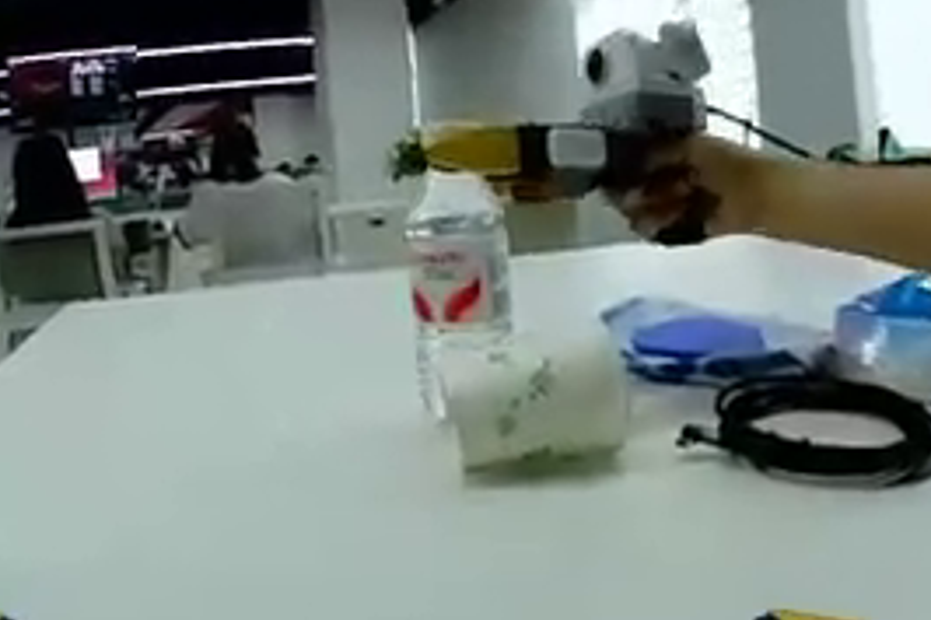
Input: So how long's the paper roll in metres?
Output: 0.090
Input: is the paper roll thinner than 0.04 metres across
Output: No.
